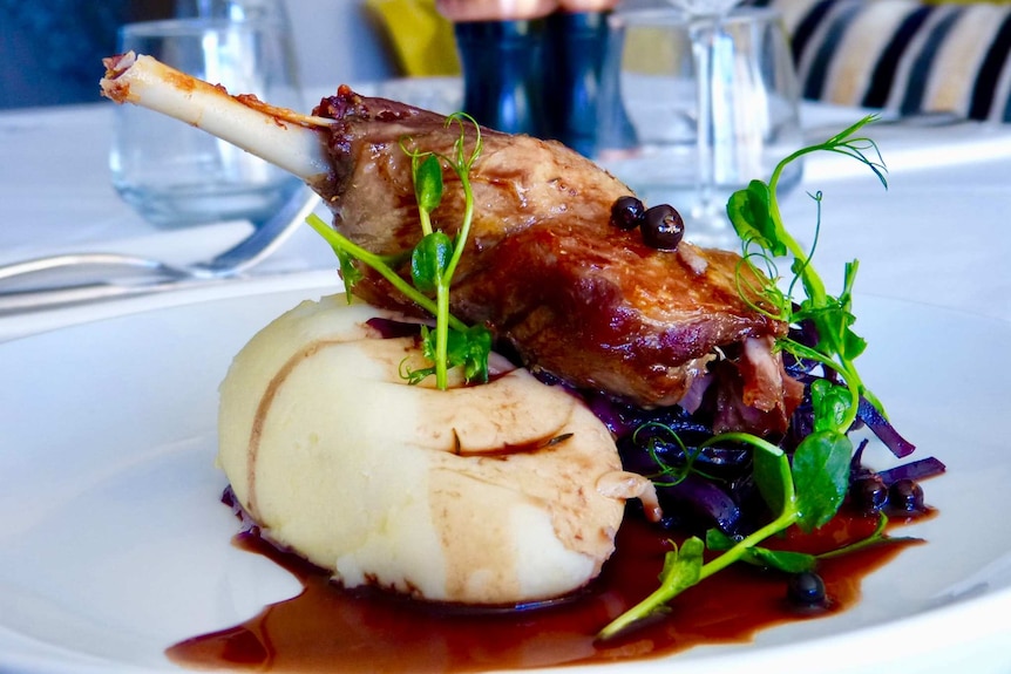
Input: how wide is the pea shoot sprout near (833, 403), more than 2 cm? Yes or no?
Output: yes
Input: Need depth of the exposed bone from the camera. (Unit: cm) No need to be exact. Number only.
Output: 43
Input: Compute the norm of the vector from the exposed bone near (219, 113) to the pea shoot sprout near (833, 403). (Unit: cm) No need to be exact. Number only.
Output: 16
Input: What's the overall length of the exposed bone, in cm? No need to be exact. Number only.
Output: 6
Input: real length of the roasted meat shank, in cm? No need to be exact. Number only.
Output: 19
